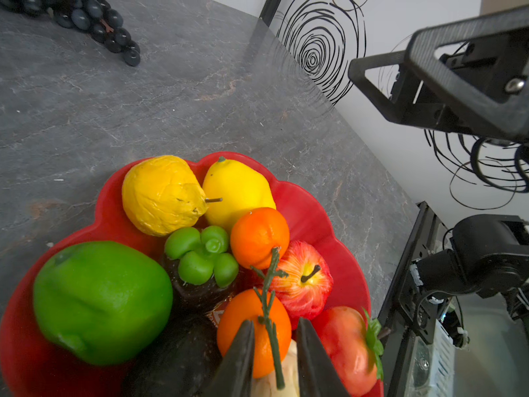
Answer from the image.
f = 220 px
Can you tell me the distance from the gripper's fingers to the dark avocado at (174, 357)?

6.1 cm in a straight line.

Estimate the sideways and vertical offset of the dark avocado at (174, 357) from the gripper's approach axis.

It's 5.2 cm left and 3.0 cm down in the gripper's frame.

